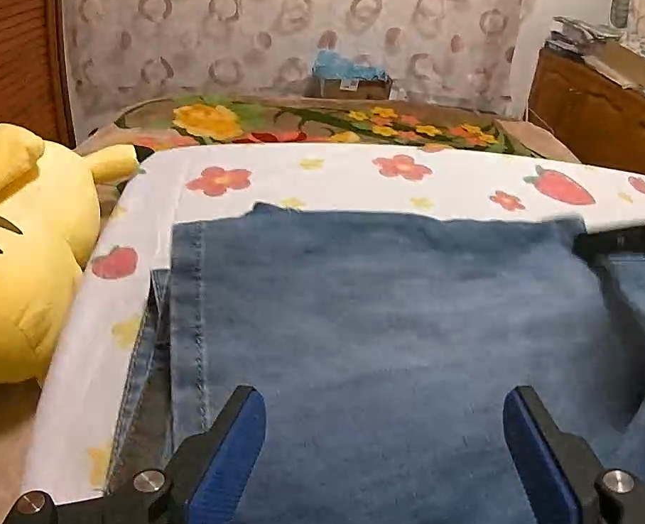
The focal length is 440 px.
**Less than 230 cm from the camera: is that where the wooden dresser at [629, 131] is? Write 1 for yes and 0 for no.**
1

**The flowered blanket at [323, 123] — depth, in centimeters? Number only.**
118.0

**Give the range difference of the spot at [305, 13] relative to the white flower-and-strawberry sheet at [323, 165]. Measure in centimeters. Number only.**
131.5

**The spot at [236, 202] vs the spot at [477, 368]: how much deeper into the scene is the first, in centimeters? Number only.**
14.7

**Which of the spot at [122, 238] or the spot at [297, 465] is the shorter distance from the camera?**
spot at [297, 465]

**Q: distance between the spot at [305, 13] and the wooden dresser at [629, 131], in centimeters? Number only.**
144.8

